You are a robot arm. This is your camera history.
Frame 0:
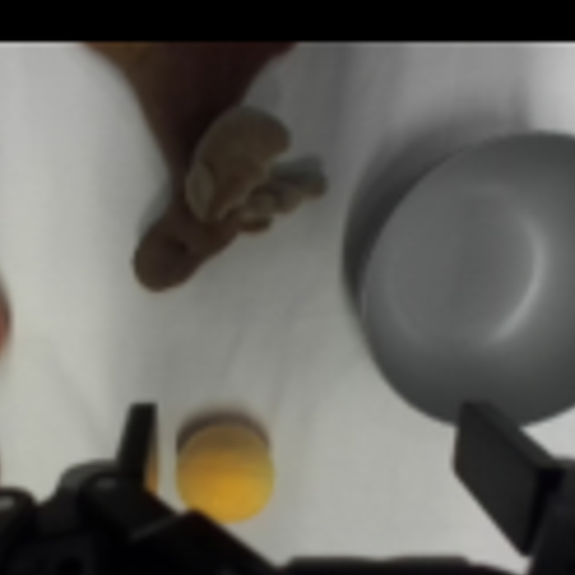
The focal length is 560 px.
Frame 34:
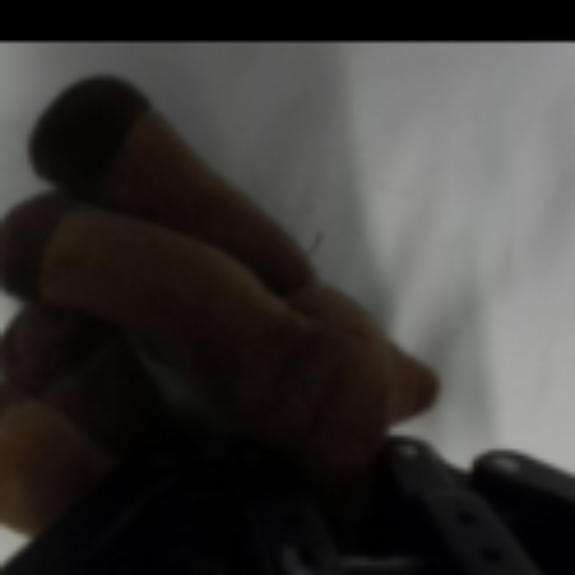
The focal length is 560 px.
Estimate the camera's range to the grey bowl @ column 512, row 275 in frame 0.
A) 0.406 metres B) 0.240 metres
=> A) 0.406 metres
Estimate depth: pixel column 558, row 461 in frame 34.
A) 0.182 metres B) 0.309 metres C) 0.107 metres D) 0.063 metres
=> A) 0.182 metres
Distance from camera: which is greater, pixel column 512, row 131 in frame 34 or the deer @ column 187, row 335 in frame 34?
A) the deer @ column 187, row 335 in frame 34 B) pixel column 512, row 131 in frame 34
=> B) pixel column 512, row 131 in frame 34
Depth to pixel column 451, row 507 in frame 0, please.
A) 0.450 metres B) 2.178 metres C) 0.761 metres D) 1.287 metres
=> A) 0.450 metres
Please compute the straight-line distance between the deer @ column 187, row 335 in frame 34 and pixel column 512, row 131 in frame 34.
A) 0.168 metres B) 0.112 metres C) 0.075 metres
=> B) 0.112 metres
